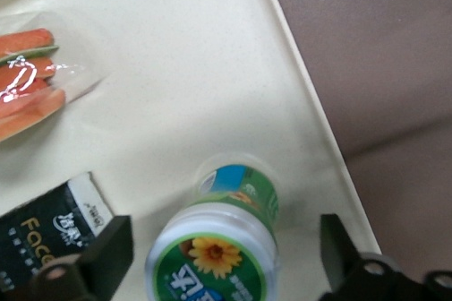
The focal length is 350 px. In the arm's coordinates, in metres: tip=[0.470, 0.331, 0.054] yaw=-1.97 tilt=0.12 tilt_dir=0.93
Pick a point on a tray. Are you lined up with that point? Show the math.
Tray: pixel (184, 21)
Spot straight below the gripper: (229, 220)
Offset right in the image ≈ -0.035 m
Offset up in the image ≈ 0.097 m
Image right, in the arm's axes = (cos(yaw), sin(yaw)) = (cos(-1.97), sin(-1.97)) = (-0.389, -0.921)
Image up, in the arm's axes = (-sin(yaw), cos(yaw)) = (0.921, -0.389)
Move = offset right × image right + offset up × image up = -0.035 × (-0.389, -0.921) + 0.097 × (0.921, -0.389) = (0.103, -0.005) m
New position = tip + move = (0.470, 0.331) + (0.103, -0.005) = (0.573, 0.326) m
Distance to move = √(0.103² + (-0.005)²) = 0.103 m
Lined up (within 0.02 m)? 0.103 ≥ 0.02, so no
